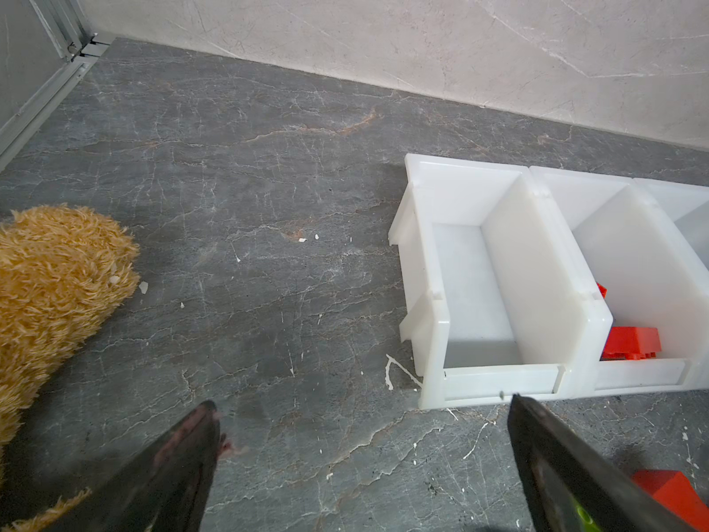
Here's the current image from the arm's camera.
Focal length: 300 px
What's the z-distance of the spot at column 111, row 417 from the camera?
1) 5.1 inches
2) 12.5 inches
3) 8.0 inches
3) 8.0 inches
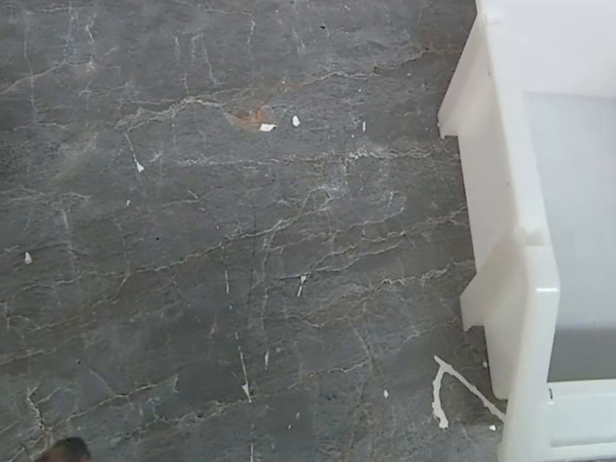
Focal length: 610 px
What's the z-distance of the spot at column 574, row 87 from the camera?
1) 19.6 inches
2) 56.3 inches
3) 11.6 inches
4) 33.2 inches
3) 11.6 inches
